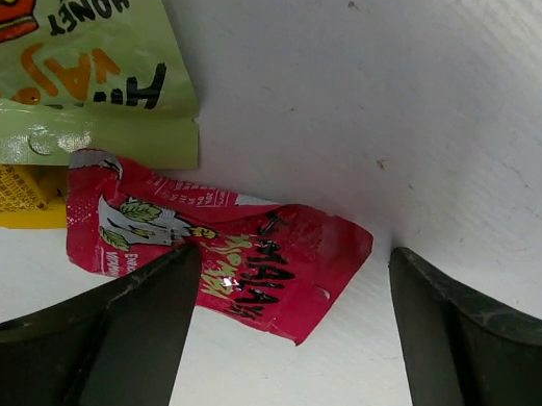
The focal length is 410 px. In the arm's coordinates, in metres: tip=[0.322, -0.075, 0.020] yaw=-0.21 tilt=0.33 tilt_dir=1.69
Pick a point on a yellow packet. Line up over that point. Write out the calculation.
Yellow packet: pixel (14, 189)
Spot straight below the gripper: (292, 255)
Error right in the picture ≈ -0.086 m
Error up in the picture ≈ 0.031 m
Picture right, in the arm's axes = (cos(yaw), sin(yaw)) = (cos(-0.21), sin(-0.21)) = (0.978, -0.208)
Picture up, in the arm's axes = (-sin(yaw), cos(yaw)) = (0.208, 0.978)
Move = error right × picture right + error up × picture up = -0.086 × (0.978, -0.208) + 0.031 × (0.208, 0.978) = (-0.078, 0.048) m
Goal = tip + move = (0.322, -0.075) + (-0.078, 0.048) = (0.244, -0.027) m
Length of the move = √((-0.078)² + 0.048²) = 0.092 m
Lined up before moving (within 0.02 m)? 0.092 ≥ 0.02, so no
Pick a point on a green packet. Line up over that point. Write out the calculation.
Green packet: pixel (76, 49)
Spot straight below the gripper: (292, 255)
Error right in the picture ≈ -0.049 m
Error up in the picture ≈ 0.075 m
Picture right, in the arm's axes = (cos(yaw), sin(yaw)) = (cos(-0.21), sin(-0.21)) = (0.978, -0.208)
Picture up, in the arm's axes = (-sin(yaw), cos(yaw)) = (0.208, 0.978)
Move = error right × picture right + error up × picture up = -0.049 × (0.978, -0.208) + 0.075 × (0.208, 0.978) = (-0.032, 0.084) m
Goal = tip + move = (0.322, -0.075) + (-0.032, 0.084) = (0.290, 0.009) m
Length of the move = √((-0.032)² + 0.084²) = 0.090 m
Lined up before moving (within 0.02 m)? 0.090 ≥ 0.02, so no
